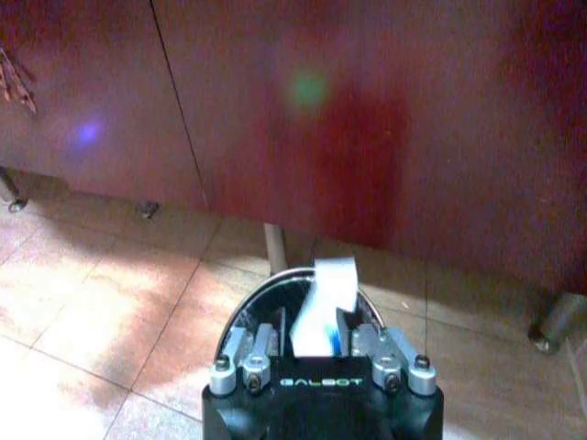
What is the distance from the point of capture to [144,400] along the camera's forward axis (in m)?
0.630

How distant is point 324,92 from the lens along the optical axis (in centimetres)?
43.3

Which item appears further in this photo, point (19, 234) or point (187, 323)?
point (19, 234)

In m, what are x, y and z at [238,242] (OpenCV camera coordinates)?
(-0.169, 0.032, 0.870)

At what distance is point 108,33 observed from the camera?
0.495m

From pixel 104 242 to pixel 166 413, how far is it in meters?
0.512

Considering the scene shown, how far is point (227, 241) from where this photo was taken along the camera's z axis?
0.877 metres

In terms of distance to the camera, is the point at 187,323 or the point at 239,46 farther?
the point at 187,323

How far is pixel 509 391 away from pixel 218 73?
699 mm

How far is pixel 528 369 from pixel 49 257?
4.149ft

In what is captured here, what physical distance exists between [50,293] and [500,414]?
110.0 centimetres

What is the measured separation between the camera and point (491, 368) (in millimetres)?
615

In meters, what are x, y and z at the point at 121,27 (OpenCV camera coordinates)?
(-0.286, -0.244, 0.482)

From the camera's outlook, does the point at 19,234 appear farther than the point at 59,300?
Yes

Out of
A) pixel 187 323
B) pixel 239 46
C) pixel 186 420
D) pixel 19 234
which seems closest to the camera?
pixel 239 46

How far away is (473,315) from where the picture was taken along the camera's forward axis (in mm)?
680

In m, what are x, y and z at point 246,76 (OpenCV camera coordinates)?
(-0.078, -0.175, 0.460)

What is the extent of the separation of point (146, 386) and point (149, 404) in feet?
0.118

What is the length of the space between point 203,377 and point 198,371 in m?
0.015

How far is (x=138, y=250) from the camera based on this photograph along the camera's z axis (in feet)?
2.899

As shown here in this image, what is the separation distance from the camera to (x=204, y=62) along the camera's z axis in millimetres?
470

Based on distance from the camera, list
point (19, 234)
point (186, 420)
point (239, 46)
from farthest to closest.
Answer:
point (19, 234), point (186, 420), point (239, 46)

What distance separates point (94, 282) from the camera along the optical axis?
32.42 inches
